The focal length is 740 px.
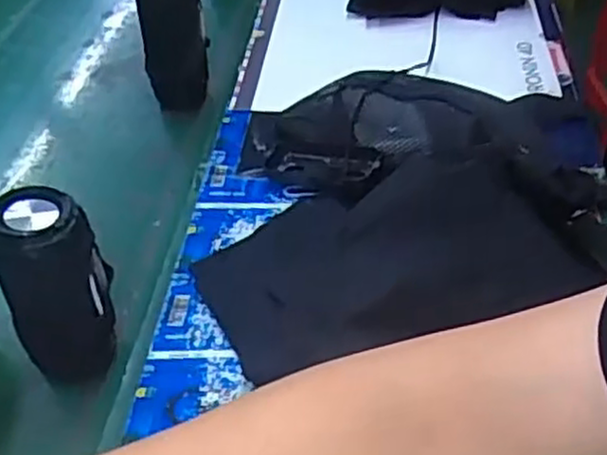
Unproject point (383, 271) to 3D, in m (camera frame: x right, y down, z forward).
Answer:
(0.058, 0.031, 0.528)

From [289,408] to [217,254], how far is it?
1.097 feet

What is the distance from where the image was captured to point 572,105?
0.736m

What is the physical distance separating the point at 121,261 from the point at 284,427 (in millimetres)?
382

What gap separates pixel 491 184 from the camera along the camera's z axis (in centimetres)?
55.4

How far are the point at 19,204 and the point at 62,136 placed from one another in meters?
0.341

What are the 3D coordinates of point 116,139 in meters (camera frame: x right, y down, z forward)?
(-0.203, -0.096, 0.834)

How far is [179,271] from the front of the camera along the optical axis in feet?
2.111

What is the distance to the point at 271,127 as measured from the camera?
76.9cm

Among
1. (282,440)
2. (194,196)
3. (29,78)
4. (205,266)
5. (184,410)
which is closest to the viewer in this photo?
(282,440)

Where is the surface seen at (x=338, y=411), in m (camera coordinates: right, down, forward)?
(0.015, 0.079, 0.316)

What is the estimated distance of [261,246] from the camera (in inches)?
24.54

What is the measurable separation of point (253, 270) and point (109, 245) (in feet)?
0.519

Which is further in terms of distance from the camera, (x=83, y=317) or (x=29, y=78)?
(x=29, y=78)

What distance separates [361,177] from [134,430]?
0.964 feet

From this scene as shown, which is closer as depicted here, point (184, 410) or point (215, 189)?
point (184, 410)

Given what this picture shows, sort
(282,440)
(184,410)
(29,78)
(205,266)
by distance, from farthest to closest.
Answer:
1. (29,78)
2. (205,266)
3. (184,410)
4. (282,440)

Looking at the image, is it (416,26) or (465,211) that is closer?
(465,211)

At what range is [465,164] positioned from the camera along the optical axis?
56.8 cm

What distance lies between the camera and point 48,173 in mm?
775

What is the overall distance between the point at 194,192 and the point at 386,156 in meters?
0.187

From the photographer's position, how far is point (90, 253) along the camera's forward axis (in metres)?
0.522

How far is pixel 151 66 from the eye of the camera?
2.692 ft
